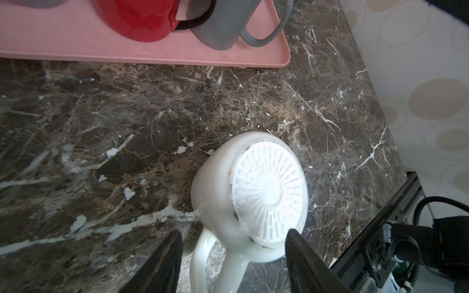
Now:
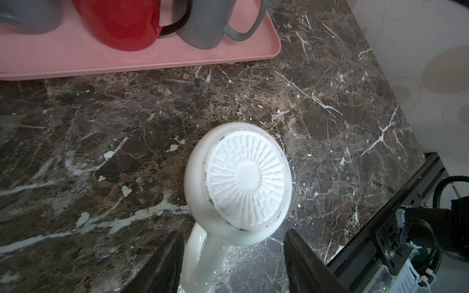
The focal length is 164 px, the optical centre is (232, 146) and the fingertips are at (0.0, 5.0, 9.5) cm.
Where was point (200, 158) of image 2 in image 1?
[224, 167]
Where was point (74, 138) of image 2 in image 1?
[73, 131]
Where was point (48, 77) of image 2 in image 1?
[49, 58]
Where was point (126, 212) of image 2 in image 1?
[127, 217]
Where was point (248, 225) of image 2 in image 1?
[269, 242]
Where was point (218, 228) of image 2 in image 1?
[240, 244]
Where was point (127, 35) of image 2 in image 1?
[142, 24]
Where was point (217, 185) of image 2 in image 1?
[241, 198]
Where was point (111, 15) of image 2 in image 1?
[130, 1]
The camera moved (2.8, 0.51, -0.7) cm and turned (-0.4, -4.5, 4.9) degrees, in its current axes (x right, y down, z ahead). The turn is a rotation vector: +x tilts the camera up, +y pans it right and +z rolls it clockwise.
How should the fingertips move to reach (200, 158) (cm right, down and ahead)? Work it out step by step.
Same point in image 1: (224, 167)
Lens distortion: small
With the camera's turn undone = (224, 167) rotated by (0.4, 4.5, -4.9) degrees = (239, 166)
Shift in x = 239 − 200 = 39 px
Pixels from centre = 239 − 232 = 7 px
Depth = (focal length × move right − pixels from centre × move ahead) / shift = (164 × 2.8 − 7 × (-0.7)) / 39 = (459.2 − (-4.9)) / 39 = 464.1 / 39 = 11.9 cm
Right of the camera = (x − centre x) × depth / focal length = (200 − 232) × 11.9 / 164 = -2.3 cm
Down from the camera = (y − centre y) × depth / focal length = (158 − 146) × 11.9 / 164 = 0.9 cm
Offset = (right, down, depth) − fingertips = (-2.3, 0.9, 11.9) − (0.0, 5.0, 9.5) = (-2.3, -4.1, 2.4) cm
Would closing now pinch that exact spot? no
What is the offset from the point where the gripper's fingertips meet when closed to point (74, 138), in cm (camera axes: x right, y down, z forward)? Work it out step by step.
Same point in image 1: (73, 131)
Lens distortion: small
With the camera's turn undone = (73, 131) rotated by (0.4, 4.5, -4.9) degrees = (96, 143)
Shift in x = 96 − 74 = 22 px
Pixels from centre = 96 − 232 = -136 px
Depth = (focal length × move right − pixels from centre × move ahead) / shift = (164 × 2.8 − (-136) × (-0.7)) / 22 = (459.2 − 95.2) / 22 = 364 / 22 = 16.5 cm
Right of the camera = (x − centre x) × depth / focal length = (74 − 232) × 16.5 / 164 = -15.9 cm
Down from the camera = (y − centre y) × depth / focal length = (138 − 146) × 16.5 / 164 = -0.8 cm
Offset = (right, down, depth) − fingertips = (-15.9, -0.8, 16.5) − (0.0, 5.0, 9.5) = (-15.9, -5.8, 7.0) cm
Would closing now pinch that exact spot? no
